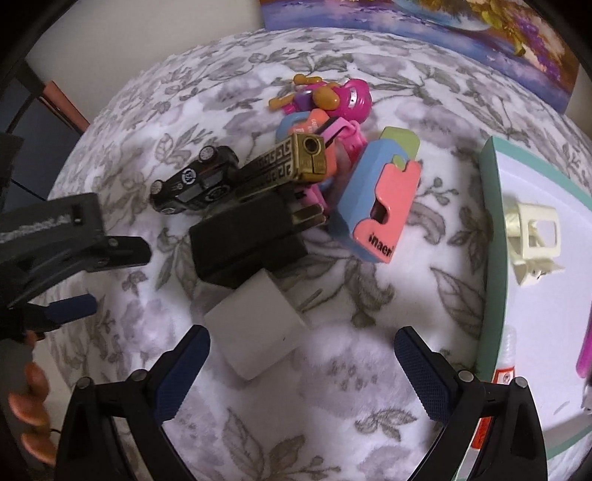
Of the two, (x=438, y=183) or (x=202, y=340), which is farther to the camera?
(x=438, y=183)

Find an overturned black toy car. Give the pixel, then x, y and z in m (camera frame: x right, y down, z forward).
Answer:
(195, 181), at (-0.066, -0.040, 0.138)

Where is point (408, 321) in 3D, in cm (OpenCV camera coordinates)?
(6.2, 4.4, 10.9)

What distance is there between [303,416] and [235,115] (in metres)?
0.251

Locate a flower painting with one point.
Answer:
(425, 21)

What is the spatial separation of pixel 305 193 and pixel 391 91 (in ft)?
0.520

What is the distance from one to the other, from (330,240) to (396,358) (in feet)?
0.251

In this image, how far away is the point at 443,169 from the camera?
13.6cm

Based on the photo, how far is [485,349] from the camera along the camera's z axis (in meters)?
0.079

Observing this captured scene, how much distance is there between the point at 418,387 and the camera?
0.238 ft

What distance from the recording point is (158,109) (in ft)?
0.831

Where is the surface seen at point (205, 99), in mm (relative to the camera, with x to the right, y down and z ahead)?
(-104, -166, 214)

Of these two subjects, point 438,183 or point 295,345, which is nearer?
point 295,345

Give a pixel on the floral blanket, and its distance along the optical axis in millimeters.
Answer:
[355, 426], 93 millimeters

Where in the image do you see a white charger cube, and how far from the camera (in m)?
(258, 326), 0.099 m

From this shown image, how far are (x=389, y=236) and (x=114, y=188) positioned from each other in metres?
0.292

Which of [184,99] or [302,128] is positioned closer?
[302,128]

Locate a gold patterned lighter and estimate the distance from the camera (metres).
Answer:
(285, 162), 0.091 metres

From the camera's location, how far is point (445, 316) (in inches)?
4.13

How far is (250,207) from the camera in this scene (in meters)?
0.106

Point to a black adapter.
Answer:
[243, 240]

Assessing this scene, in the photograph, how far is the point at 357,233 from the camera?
0.334 feet

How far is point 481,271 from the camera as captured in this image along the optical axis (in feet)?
0.354
